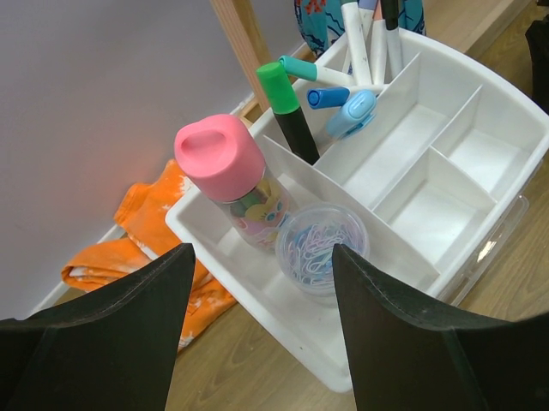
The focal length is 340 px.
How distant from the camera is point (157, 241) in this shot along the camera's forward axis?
468 mm

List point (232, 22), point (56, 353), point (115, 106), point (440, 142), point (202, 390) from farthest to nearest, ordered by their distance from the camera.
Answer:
point (115, 106) → point (202, 390) → point (232, 22) → point (440, 142) → point (56, 353)

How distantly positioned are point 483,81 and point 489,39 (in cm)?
39.3

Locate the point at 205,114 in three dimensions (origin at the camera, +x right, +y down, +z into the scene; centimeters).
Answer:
(-13.4, -17.9, 63.0)

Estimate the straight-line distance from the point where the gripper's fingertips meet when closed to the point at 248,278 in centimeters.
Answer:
12.1

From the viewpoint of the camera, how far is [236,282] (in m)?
0.21

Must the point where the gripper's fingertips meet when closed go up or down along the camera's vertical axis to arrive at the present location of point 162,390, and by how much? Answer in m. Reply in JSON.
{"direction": "down", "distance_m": 0.040}

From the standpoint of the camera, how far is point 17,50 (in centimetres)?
39.8

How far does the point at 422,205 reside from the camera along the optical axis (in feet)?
0.84

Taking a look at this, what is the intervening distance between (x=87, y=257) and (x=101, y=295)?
46.9cm

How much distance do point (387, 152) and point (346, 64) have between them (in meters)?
0.08

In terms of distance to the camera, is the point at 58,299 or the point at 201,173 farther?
the point at 58,299

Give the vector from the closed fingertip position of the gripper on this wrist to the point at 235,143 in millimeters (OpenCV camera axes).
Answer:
(-15, -52, 22)

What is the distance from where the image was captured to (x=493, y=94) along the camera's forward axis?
23.5 cm

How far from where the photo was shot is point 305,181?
269mm

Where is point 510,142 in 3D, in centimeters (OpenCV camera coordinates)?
(17.8, -5.1, 25.3)

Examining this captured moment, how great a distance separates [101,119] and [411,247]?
48.6 cm

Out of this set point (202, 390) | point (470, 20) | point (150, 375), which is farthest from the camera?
point (470, 20)

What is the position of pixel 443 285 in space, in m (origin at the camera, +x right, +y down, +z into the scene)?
(0.105, 0.048, 0.210)

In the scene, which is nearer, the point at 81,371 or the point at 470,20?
the point at 81,371

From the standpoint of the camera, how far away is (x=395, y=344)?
75 millimetres

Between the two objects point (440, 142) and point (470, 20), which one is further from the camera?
point (470, 20)

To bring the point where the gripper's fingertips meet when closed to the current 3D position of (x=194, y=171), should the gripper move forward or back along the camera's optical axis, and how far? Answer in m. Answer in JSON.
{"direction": "forward", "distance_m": 0.025}

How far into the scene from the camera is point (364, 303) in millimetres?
101

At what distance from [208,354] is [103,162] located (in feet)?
1.14

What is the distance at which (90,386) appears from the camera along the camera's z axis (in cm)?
6.7

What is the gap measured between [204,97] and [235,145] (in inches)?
18.97
